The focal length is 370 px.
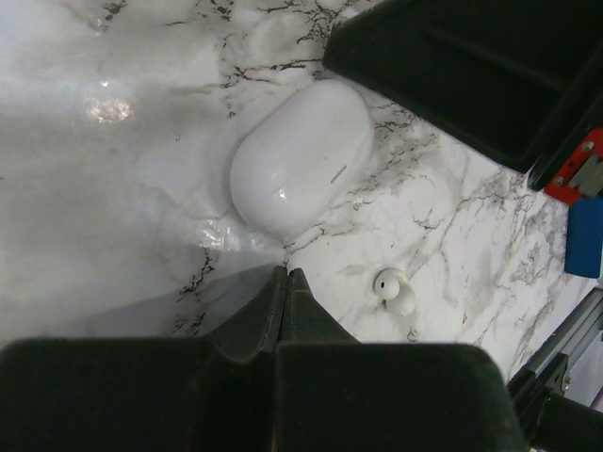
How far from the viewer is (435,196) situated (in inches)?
8.79

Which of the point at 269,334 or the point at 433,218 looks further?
the point at 433,218

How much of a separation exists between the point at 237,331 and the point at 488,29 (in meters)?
0.107

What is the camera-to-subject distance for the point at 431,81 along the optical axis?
4.62 inches

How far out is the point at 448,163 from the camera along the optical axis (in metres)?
0.227

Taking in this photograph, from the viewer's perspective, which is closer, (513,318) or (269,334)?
(269,334)

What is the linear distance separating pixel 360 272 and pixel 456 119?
0.306 feet

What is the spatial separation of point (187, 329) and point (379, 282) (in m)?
0.101

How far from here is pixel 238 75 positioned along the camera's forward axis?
0.129m

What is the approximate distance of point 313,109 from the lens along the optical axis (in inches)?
5.00

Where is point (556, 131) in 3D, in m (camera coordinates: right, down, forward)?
(0.066, -0.026, 0.095)

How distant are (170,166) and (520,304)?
0.355m

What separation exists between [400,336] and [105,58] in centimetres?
19.9

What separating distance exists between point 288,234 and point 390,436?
0.107m

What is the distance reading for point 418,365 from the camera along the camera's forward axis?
3.2 cm

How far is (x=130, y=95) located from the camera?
0.352 ft

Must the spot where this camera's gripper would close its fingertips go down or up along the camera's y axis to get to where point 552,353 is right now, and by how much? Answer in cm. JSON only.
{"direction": "down", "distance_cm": 13.4}

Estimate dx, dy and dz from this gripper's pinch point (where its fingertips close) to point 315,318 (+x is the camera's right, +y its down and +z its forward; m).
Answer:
(0.009, 0.003, -0.056)

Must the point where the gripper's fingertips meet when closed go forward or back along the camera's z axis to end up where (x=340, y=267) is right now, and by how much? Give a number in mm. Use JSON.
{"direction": "forward", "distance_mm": 28}

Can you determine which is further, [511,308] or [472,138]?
[511,308]

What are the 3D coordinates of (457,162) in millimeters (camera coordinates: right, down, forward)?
(98, -43, 234)

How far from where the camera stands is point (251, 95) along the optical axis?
0.133 metres

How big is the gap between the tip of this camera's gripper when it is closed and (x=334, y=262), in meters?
0.032

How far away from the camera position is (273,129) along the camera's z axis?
0.123m

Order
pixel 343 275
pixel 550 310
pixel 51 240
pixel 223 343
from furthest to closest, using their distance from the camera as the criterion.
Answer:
1. pixel 550 310
2. pixel 343 275
3. pixel 51 240
4. pixel 223 343

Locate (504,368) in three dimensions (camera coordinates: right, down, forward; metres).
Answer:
(0.191, 0.132, 0.349)

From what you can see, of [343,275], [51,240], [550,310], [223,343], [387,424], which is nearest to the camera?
[387,424]
